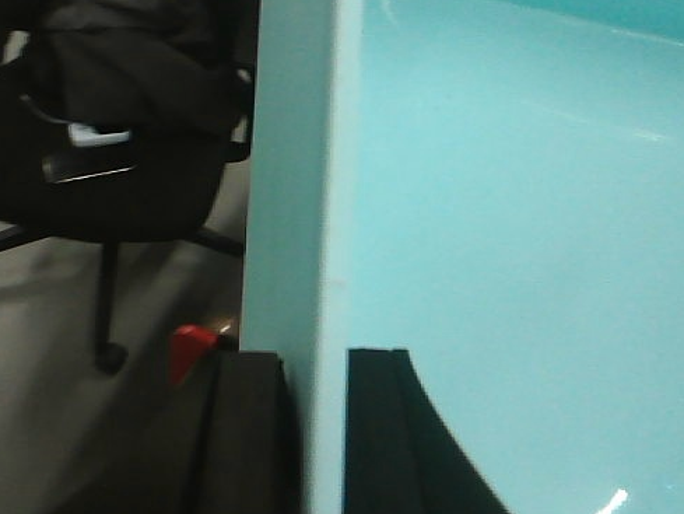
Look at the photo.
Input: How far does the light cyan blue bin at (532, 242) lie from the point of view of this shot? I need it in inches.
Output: 9.0 inches
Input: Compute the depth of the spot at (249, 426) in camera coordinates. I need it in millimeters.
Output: 96 millimeters
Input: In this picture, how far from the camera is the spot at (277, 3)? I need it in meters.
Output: 0.202 meters
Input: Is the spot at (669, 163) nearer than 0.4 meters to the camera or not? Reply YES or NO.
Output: YES
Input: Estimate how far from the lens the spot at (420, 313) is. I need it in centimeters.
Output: 21.7 centimeters
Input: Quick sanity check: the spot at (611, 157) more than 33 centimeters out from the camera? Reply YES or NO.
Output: NO
